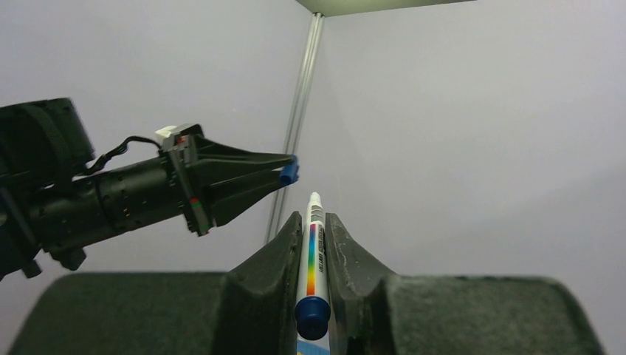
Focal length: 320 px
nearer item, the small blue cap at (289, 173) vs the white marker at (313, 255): the white marker
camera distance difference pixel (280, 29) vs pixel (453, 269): 20.9 cm
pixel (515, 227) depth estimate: 62.2 cm
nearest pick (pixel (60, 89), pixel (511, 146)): pixel (60, 89)
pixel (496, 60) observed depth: 68.6 cm
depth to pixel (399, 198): 77.1 cm
